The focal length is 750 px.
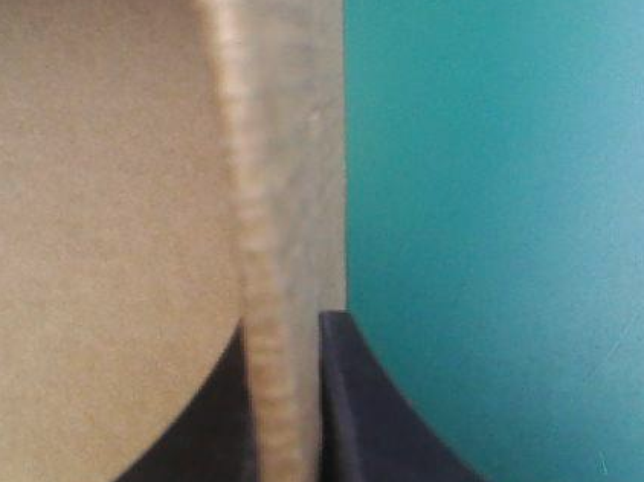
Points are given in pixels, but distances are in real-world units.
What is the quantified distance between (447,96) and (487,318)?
149 millimetres

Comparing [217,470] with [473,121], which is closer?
[217,470]

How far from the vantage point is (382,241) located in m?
0.475

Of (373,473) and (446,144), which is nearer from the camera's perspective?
(373,473)

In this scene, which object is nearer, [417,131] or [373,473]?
[373,473]

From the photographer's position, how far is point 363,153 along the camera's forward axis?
19.84 inches

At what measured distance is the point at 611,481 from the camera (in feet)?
1.261

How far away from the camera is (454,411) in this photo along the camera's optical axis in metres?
0.425

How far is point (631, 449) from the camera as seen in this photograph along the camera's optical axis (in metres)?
0.385

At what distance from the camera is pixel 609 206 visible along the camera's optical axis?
1.399 feet

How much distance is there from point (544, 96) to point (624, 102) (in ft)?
0.150

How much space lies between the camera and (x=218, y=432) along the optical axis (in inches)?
3.36

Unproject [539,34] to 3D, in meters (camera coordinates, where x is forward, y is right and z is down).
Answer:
(0.479, 0.139, -0.132)

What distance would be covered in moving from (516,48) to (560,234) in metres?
0.130

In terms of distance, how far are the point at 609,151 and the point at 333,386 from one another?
38.2cm

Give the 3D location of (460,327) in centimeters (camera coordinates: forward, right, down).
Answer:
(43.8, 7.8, 4.8)

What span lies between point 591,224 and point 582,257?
0.062ft

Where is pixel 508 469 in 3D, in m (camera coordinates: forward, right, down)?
(0.405, 0.095, 0.115)

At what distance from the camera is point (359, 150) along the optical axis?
19.91 inches

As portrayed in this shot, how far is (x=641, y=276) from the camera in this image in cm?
40.8

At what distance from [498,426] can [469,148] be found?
0.542ft
